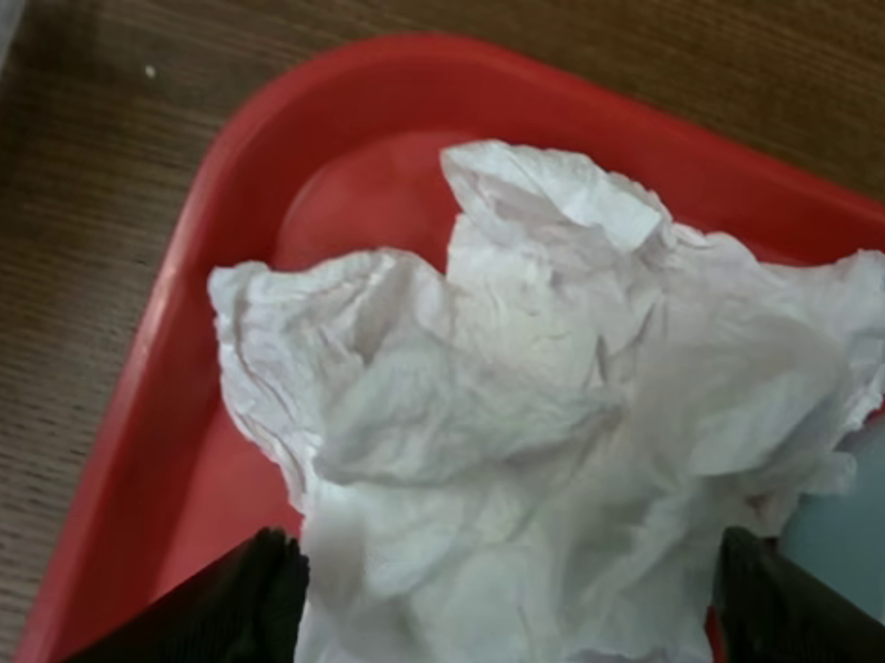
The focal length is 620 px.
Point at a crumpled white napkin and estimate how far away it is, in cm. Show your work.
Pixel: (548, 379)
Opposite edges: (228, 411), (874, 411)
Size in the image = 874 - 228 = 646 px
Actual size ≈ 12.7 cm
Distance from the camera = focal length × actual size / size in the image = 620 × 12.7 / 646 = 12.2 cm
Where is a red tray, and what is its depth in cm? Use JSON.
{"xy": [112, 472], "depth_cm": 10.6}
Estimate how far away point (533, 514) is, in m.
0.110
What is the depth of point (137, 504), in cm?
11.2
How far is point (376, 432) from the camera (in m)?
0.107
